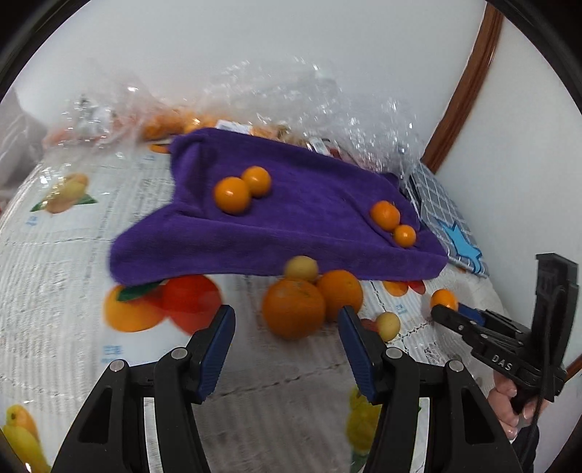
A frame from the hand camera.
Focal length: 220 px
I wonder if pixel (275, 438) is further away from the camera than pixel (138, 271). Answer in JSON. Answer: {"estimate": false}
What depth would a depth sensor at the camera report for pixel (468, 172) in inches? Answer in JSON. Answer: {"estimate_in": 19.9}
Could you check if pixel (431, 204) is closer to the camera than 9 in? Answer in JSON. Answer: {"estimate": false}
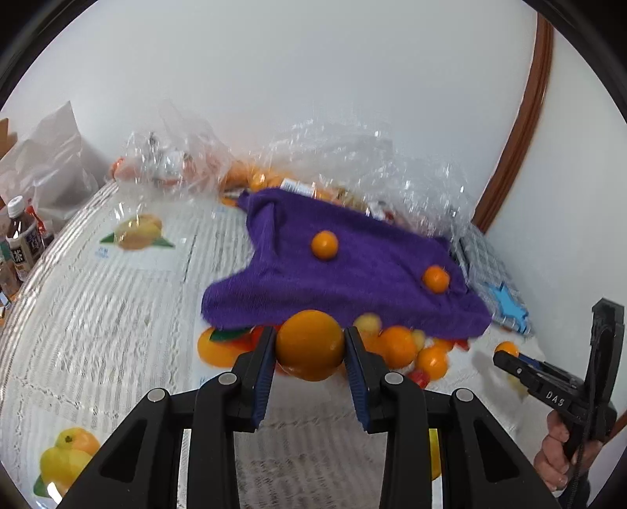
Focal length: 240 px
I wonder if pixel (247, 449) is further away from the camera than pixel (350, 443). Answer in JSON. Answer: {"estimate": false}
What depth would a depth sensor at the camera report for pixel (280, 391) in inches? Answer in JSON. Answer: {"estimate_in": 5.9}
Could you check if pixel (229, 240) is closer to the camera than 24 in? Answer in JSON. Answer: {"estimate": true}
